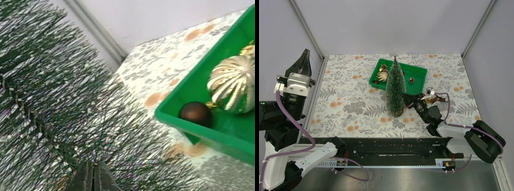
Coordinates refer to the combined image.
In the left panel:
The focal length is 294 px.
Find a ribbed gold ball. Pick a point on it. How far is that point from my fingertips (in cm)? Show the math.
Where the fingertips would meet: at (92, 171), depth ~ 14.9 cm
Ribbed gold ball: at (238, 84), depth ~ 35.4 cm
Forward = object depth - fingertip depth = 35.4 - 14.9 = 20.5 cm
Right of the fingertips ~ 17.6 cm
Down from the fingertips ~ -7.8 cm
Straight-line distance = sqrt(forward**2 + right**2 + down**2) = sqrt(20.5**2 + 17.6**2 + (-7.8)**2) = 28.1 cm
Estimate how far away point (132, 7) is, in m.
0.76
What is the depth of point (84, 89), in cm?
17.0
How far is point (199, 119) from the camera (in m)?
0.40
